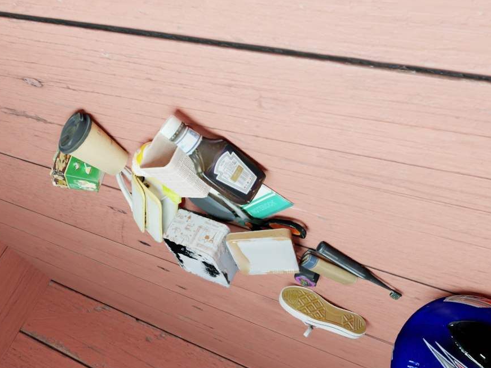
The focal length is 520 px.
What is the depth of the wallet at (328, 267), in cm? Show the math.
Edges: (302, 254), (352, 284)
Physical span ~ 12.6 cm
Apparent span = sqrt((352 - 302)**2 + (284 - 254)**2) = 58 px
Depth = focal length * physical span / apparent span = 520 * 12.6 / 58 = 113.0 cm
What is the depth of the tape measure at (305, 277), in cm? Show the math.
Edges: (294, 273), (316, 284)
Physical span ~ 5.6 cm
Apparent span = sqrt((316 - 294)**2 + (284 - 273)**2) = 25 px
Depth = focal length * physical span / apparent span = 520 * 5.6 / 25 = 116.5 cm
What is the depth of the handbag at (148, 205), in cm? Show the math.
Edges: (115, 176), (175, 214)
Physical span ~ 16.4 cm
Apparent span = sqrt((175 - 115)**2 + (214 - 176)**2) = 71 px
Depth = focal length * physical span / apparent span = 520 * 16.4 / 71 = 120.1 cm
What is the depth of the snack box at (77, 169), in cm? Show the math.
Edges: (52, 165), (99, 188)
Physical span ~ 11.8 cm
Apparent span = sqrt((99 - 52)**2 + (188 - 165)**2) = 52 px
Depth = focal length * physical span / apparent span = 520 * 11.8 / 52 = 118.0 cm
